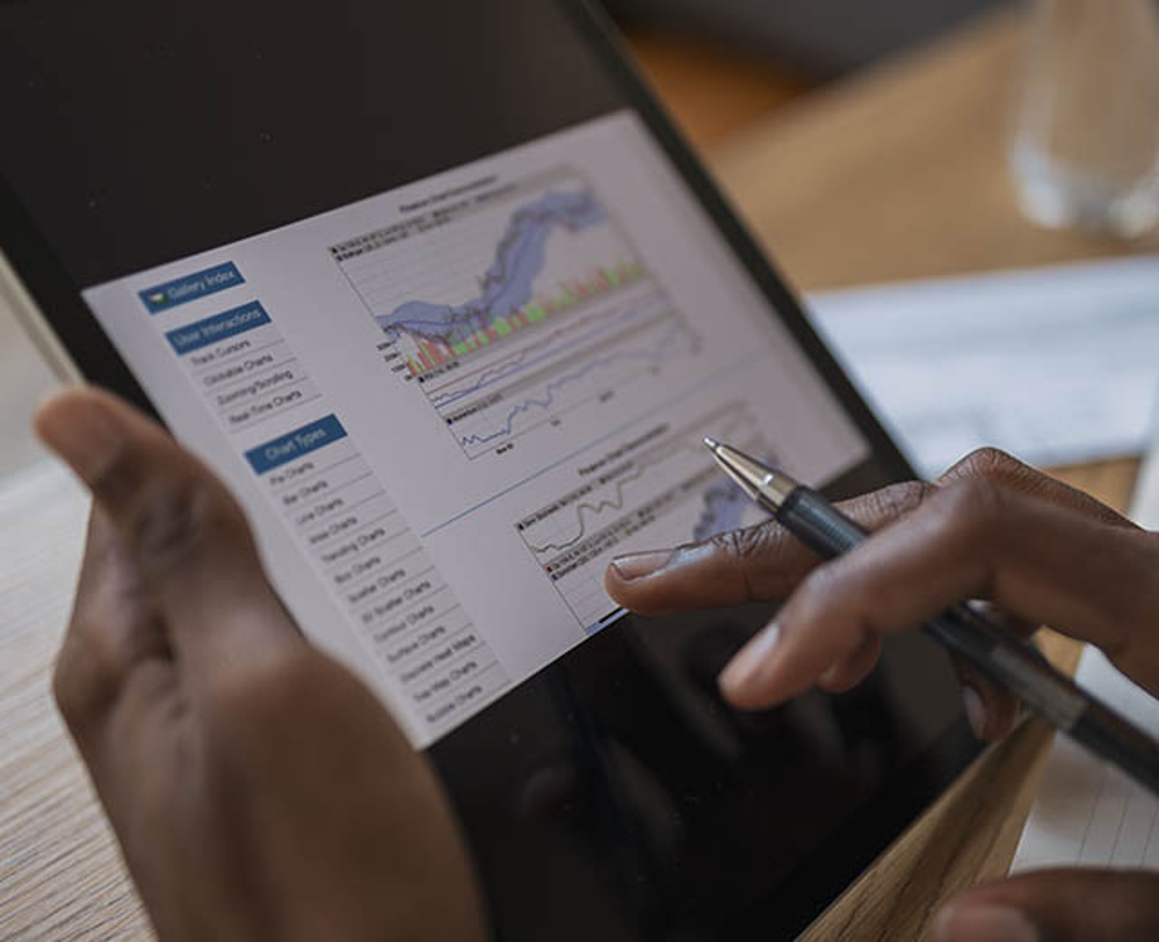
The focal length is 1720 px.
### Estimate how far from the lens the digital tablet screen at column 480, row 399 is. In centimeters, please.
43 centimetres

### would the pen barrel at column 819, row 524 be more than 3 centimetres across
no

### Estimate the digital tablet screen at column 480, row 399's real width, not how big it looks in the image. In centimeters, please.
16 centimetres

### Say the depth of the pen barrel at column 819, row 524. In centimeters, please.
39 centimetres

